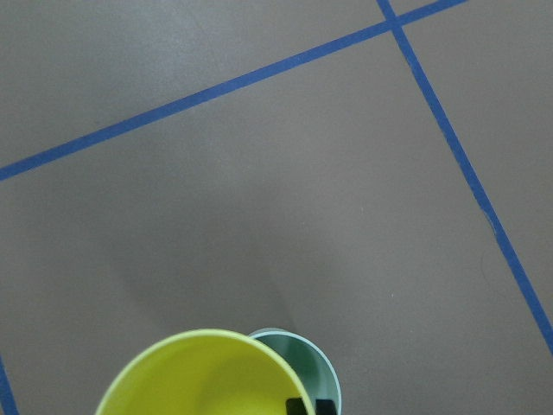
Would point x=377, y=174 be more than 100 millimetres from the camera in this shot?
[1] No
[2] Yes
[2] Yes
What's the distance to point x=232, y=155 from the camera position?
[1] 1931 millimetres
[2] 327 millimetres
[3] 591 millimetres
[4] 1068 millimetres
[2] 327 millimetres
please estimate depth for point x=222, y=61
[1] 1488 millimetres
[2] 906 millimetres
[3] 552 millimetres
[4] 337 millimetres
[4] 337 millimetres
How far away from the viewer does point x=494, y=74 sit?
[1] 1089 millimetres
[2] 195 millimetres
[3] 613 millimetres
[4] 345 millimetres
[4] 345 millimetres
Find the distance between point x=342, y=396 and the camera.
[1] 307 millimetres
[2] 496 millimetres
[1] 307 millimetres
What's the depth to point x=343, y=17?
[1] 689 millimetres
[2] 346 millimetres
[2] 346 millimetres
Depth reading at point x=282, y=319?
[1] 312 millimetres
[2] 164 millimetres
[1] 312 millimetres
